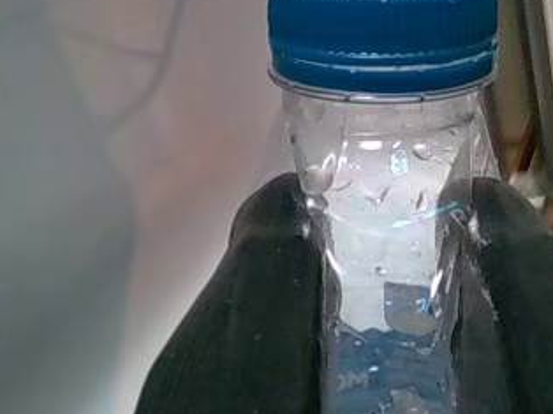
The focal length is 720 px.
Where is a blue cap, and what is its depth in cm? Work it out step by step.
Pixel: (376, 27)
Endpoints: (270, 26), (497, 26)
Size in the image = 497 - 270 = 227 px
Real size: about 2.6 cm
Distance = focal length * real size / size in the image = 720 * 2.6 / 227 = 8.2 cm
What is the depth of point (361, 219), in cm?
8.4
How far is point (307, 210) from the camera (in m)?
0.084
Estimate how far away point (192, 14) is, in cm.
40.8
